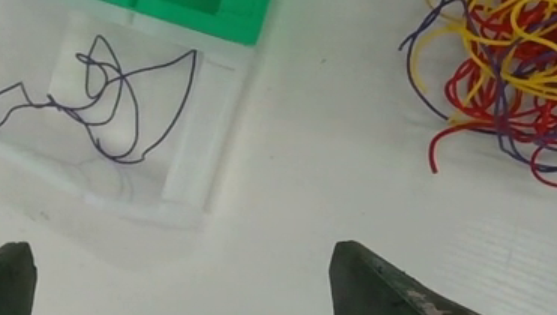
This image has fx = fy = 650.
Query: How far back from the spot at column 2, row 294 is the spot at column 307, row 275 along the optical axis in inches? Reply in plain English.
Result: Looks like 11.8 in.
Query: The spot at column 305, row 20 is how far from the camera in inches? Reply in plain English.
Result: Somewhere near 16.1 in.
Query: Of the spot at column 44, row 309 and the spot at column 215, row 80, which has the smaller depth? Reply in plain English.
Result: Should be the spot at column 215, row 80.
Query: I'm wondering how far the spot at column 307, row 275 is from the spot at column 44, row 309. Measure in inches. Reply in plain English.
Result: Best guess: 9.0 in.
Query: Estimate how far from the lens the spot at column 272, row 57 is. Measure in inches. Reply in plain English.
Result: I'd estimate 16.5 in.
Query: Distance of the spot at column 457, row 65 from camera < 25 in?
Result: yes
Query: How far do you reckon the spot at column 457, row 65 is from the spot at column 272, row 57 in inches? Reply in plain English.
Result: I get 4.4 in.
